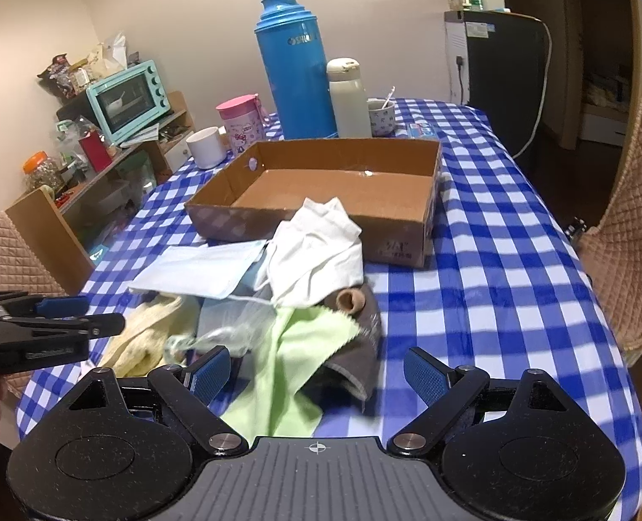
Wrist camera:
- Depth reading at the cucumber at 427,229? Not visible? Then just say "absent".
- absent
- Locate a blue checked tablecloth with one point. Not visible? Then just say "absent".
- 508,279
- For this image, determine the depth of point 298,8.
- 18.0 in
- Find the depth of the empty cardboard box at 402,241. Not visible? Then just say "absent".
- 12.8 in
